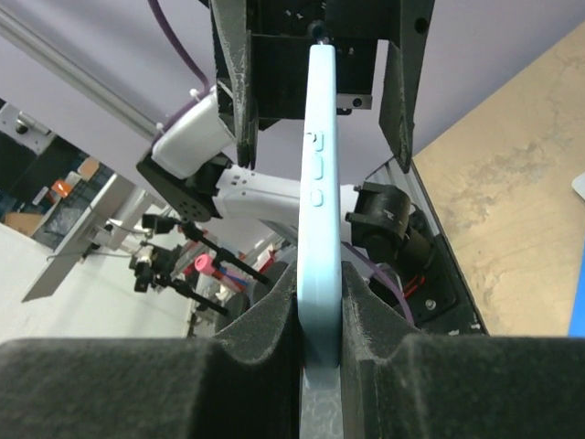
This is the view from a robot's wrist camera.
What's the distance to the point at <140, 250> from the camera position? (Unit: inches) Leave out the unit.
44.4
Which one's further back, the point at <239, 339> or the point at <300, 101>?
point at <300, 101>
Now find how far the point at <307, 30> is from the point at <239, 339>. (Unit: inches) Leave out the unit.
8.5
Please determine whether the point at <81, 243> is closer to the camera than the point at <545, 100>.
No.
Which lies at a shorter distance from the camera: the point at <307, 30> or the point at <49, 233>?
point at <307, 30>
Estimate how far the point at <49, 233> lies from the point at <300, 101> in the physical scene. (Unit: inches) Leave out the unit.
123.6
